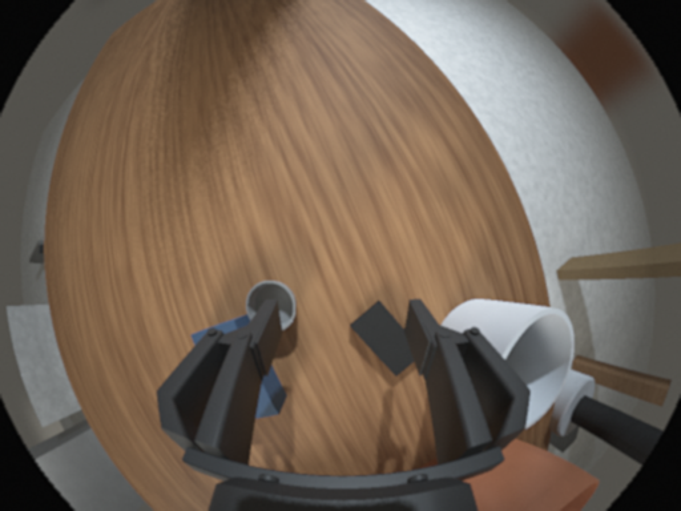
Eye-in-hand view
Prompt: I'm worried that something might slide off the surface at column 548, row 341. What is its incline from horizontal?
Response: 90 degrees

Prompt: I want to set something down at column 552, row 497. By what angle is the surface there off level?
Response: 89 degrees

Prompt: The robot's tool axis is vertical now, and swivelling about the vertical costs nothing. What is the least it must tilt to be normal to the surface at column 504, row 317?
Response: 90 degrees

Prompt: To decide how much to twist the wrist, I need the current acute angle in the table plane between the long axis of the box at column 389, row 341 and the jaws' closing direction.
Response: 50 degrees

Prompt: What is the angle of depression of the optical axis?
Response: 85 degrees

